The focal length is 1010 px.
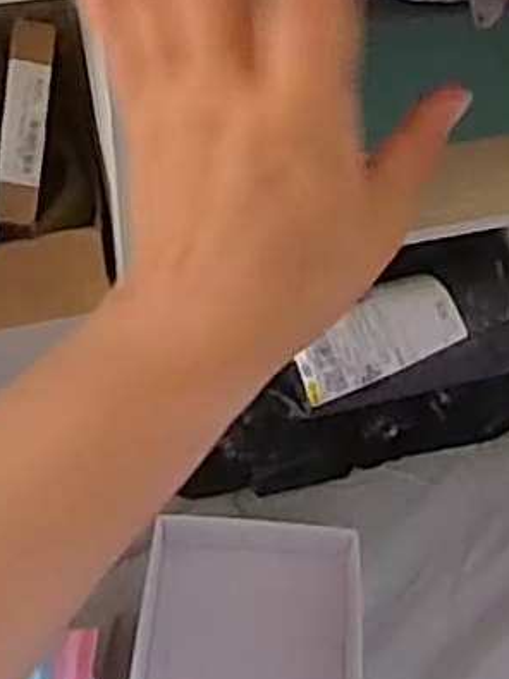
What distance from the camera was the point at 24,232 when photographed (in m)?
0.625

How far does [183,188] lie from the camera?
0.917 feet

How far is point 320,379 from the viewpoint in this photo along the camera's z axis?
28.36 inches

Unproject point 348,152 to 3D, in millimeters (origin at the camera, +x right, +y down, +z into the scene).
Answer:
(25, -51, 270)

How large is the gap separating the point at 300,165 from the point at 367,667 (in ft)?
1.874

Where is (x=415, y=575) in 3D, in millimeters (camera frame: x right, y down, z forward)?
(125, 180, 798)

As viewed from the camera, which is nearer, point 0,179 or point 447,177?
point 0,179

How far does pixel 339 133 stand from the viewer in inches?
10.46

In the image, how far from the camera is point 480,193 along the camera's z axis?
72.7cm

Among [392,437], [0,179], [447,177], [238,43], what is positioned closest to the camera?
[238,43]

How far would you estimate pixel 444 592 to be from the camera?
791 millimetres

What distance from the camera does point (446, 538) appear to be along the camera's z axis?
81.5 centimetres

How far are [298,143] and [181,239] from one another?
1.79 inches

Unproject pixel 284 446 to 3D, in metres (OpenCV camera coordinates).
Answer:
(0.023, 0.079, 0.776)

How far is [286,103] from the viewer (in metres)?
0.259

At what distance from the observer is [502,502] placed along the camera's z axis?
0.833 m

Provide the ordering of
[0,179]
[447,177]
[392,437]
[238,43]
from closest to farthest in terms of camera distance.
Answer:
[238,43], [0,179], [447,177], [392,437]

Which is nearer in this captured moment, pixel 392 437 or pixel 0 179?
pixel 0 179

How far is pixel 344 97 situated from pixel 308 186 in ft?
0.084

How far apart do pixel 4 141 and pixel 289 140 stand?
390mm

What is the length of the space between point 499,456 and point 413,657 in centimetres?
18.4

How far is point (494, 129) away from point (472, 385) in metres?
0.198

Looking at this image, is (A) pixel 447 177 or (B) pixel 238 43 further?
(A) pixel 447 177
